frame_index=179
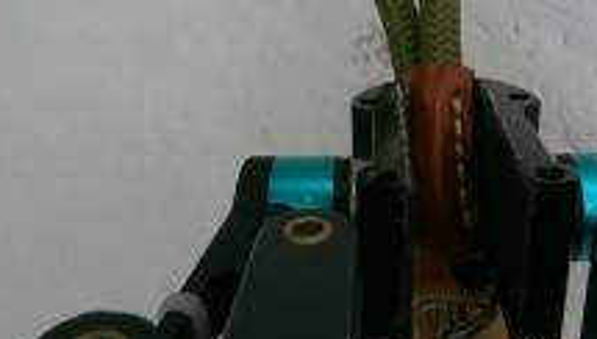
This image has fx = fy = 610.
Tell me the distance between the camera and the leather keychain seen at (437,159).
That's 9.8 cm.
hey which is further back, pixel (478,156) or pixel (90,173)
Farther: pixel (90,173)
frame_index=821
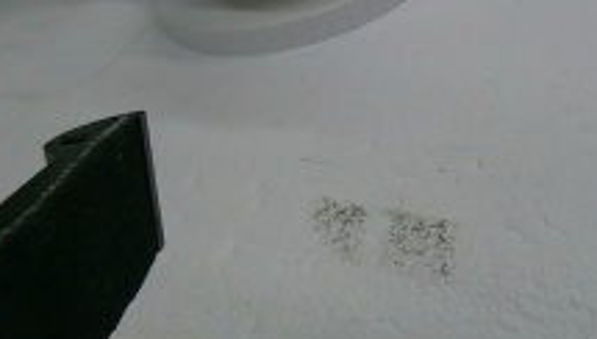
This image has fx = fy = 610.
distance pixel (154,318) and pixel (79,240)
I'd say 12.7 cm.
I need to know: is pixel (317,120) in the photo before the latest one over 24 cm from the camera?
no
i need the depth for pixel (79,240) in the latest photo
It's roughly 7.9 cm from the lens.
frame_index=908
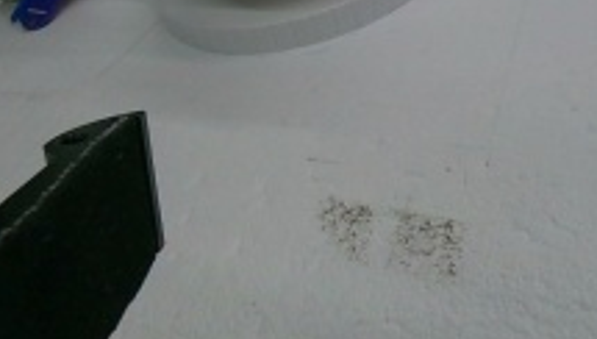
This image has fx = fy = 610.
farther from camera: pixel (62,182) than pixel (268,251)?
no
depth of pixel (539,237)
Pixel (539,237) sits about 17.4 cm away.
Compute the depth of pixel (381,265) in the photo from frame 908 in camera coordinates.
Roughly 18.6 cm from the viewpoint.
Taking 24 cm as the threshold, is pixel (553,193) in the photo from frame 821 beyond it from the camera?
no
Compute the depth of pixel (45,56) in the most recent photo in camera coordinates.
35.4 cm, roughly.
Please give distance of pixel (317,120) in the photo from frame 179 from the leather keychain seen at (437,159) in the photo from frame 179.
Around 7.7 cm, point to point.
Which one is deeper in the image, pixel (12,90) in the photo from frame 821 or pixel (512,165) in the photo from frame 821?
Looks like pixel (12,90) in the photo from frame 821.
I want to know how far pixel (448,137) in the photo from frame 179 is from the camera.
I'd estimate 9.9 cm.
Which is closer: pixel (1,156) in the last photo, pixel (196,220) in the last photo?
Pixel (196,220) in the last photo, by the look of it.
